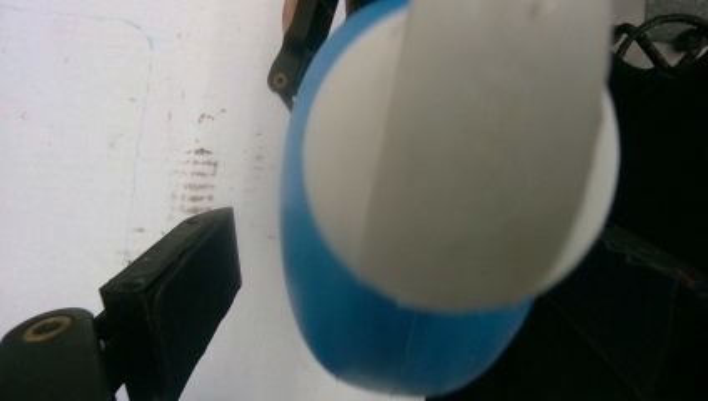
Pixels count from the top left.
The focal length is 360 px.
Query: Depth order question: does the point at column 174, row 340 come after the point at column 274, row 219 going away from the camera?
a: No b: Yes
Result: a
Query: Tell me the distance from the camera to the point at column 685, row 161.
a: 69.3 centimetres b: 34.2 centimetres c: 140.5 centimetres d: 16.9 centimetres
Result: b
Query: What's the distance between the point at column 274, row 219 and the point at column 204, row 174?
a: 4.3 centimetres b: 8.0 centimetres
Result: b
